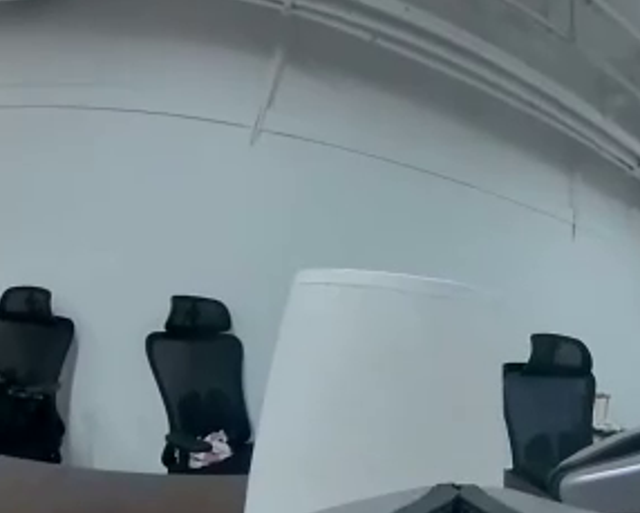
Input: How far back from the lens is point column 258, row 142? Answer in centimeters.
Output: It's 209.5 centimeters away.
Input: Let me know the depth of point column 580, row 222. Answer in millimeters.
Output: The depth is 2291 millimeters.
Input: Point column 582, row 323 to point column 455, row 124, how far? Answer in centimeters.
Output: Around 187.9 centimeters, point to point.
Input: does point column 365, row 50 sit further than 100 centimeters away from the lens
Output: yes
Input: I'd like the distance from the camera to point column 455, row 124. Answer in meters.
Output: It's roughly 2.290 meters from the lens.
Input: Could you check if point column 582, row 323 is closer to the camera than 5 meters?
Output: yes
